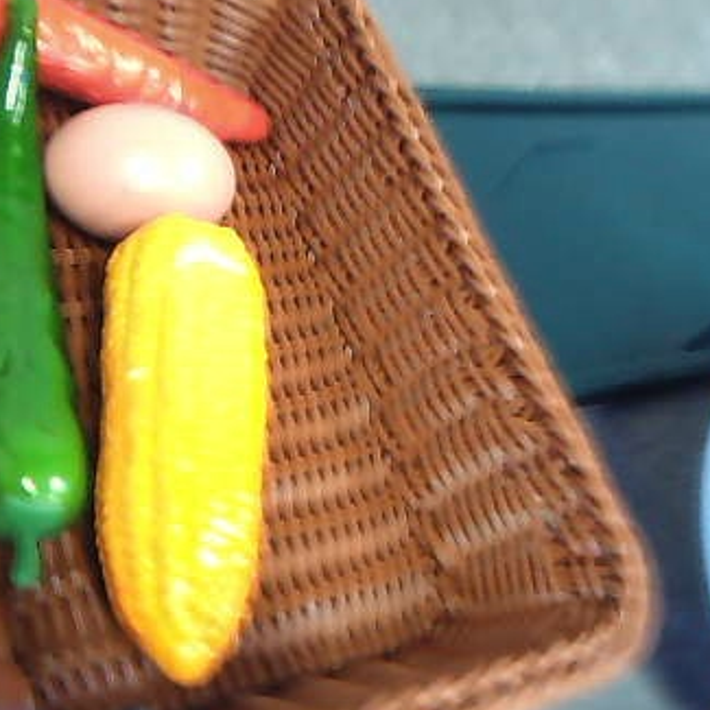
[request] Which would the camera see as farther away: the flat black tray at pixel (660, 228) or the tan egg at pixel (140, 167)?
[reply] The flat black tray.
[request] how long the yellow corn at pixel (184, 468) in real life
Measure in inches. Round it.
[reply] Approximately 5 in.
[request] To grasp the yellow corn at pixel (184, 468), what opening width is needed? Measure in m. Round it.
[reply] Approximately 0.04 m.
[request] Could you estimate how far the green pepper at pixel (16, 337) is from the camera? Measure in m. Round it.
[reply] Approximately 0.27 m.
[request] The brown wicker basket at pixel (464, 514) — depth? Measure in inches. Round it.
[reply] Approximately 13 in.
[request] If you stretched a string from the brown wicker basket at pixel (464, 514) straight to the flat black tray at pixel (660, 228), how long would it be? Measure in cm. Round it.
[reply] Approximately 23 cm.
